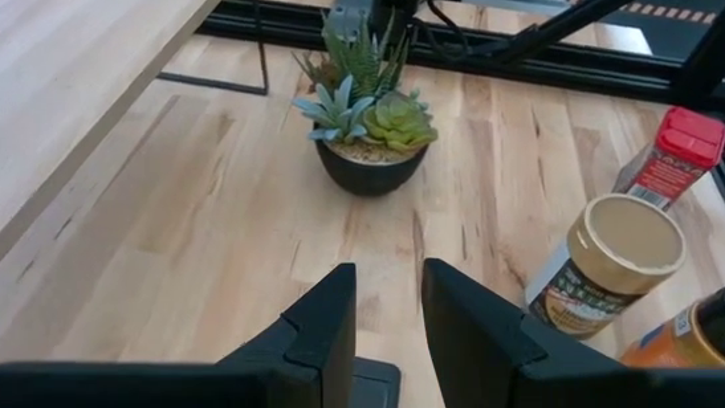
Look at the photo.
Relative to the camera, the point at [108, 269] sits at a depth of 33.3 cm.
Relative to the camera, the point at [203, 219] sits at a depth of 37.1 cm.
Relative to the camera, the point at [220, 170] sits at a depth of 40.8 cm.
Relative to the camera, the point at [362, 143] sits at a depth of 34.8 cm.
